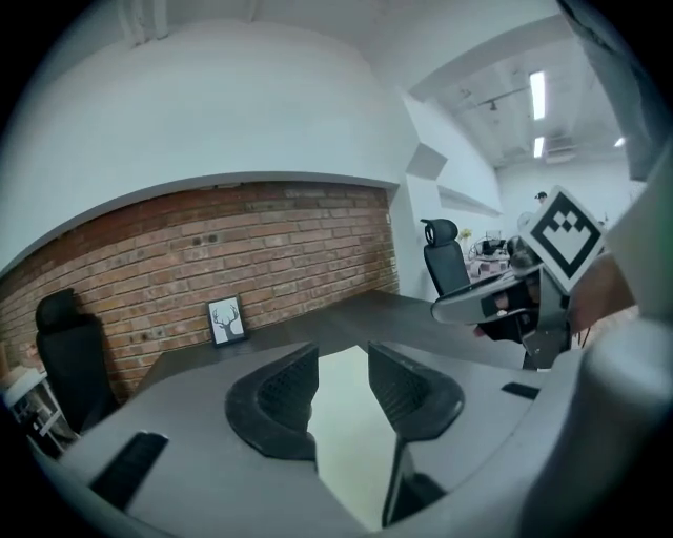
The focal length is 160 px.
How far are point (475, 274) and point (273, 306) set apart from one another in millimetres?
1561

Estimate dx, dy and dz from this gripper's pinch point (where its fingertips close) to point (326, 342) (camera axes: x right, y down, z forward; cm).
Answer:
(-5.1, 19.7, 38.8)

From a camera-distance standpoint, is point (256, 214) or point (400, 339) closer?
point (400, 339)

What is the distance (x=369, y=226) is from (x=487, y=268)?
3.612ft

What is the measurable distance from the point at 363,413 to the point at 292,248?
2.244ft

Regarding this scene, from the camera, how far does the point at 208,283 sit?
0.555 metres

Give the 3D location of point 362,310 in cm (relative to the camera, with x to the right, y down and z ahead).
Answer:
(10.3, 19.7, 69.9)

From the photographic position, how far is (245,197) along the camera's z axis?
0.619 metres

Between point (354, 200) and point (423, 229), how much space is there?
0.475 meters

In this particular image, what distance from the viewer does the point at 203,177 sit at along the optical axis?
430 millimetres

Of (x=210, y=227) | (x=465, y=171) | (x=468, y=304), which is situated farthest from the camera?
(x=465, y=171)

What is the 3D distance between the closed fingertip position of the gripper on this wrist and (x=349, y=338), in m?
0.430

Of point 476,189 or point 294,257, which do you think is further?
point 476,189

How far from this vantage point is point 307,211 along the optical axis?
76.8 centimetres

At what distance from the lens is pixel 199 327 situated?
52.7 cm

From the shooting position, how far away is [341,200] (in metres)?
0.861

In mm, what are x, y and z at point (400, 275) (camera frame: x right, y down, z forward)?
(433, 62, 1088)

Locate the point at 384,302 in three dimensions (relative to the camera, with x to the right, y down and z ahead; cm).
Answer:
(22.0, 17.2, 75.2)

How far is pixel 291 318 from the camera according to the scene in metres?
0.719

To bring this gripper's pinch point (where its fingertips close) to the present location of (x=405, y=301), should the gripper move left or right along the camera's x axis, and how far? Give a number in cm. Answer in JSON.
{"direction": "right", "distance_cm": 30.5}

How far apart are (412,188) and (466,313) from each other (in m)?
0.993

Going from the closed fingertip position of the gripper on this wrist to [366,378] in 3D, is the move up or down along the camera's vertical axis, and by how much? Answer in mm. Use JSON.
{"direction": "down", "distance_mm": 156}

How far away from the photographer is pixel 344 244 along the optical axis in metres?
0.880

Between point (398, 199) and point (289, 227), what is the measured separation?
2.334ft

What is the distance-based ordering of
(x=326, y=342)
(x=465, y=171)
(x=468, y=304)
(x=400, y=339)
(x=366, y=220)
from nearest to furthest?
1. (x=468, y=304)
2. (x=400, y=339)
3. (x=326, y=342)
4. (x=366, y=220)
5. (x=465, y=171)

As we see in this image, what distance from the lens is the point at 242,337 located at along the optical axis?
55.4 cm
